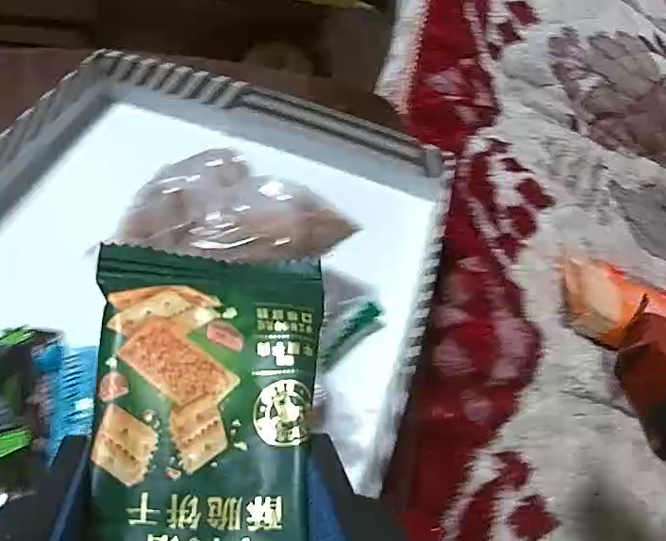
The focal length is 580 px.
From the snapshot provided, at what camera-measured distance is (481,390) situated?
0.288 metres

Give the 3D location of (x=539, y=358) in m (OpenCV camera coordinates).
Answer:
(0.112, 0.045, 0.295)

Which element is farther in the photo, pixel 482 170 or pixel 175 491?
pixel 482 170

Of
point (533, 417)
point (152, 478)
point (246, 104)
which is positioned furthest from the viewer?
point (246, 104)

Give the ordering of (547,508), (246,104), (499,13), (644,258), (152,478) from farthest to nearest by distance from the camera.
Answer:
(499,13) > (644,258) > (246,104) > (547,508) > (152,478)

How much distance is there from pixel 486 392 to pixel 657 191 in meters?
0.312

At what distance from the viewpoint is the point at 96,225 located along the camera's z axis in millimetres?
277

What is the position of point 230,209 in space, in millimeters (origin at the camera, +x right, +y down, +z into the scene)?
(-41, -25, 231)

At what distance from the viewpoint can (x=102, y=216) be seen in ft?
0.925

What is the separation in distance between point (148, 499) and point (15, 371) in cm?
12.3

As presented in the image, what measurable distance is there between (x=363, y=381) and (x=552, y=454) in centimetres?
11.1

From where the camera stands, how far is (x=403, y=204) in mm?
335

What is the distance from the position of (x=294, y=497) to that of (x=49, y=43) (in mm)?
669

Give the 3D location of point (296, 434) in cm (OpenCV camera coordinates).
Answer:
(-0.7, 3.3, 11.4)

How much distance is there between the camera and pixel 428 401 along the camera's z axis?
11.09 inches

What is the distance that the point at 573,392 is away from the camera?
292 mm

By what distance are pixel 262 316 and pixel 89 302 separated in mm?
154

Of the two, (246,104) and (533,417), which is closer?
(533,417)

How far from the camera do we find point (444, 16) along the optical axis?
0.516m

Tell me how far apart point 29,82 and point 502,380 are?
361mm

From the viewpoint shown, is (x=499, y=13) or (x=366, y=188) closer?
(x=366, y=188)

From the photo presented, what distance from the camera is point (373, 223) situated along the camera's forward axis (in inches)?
12.61

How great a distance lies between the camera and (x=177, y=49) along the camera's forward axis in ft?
1.968
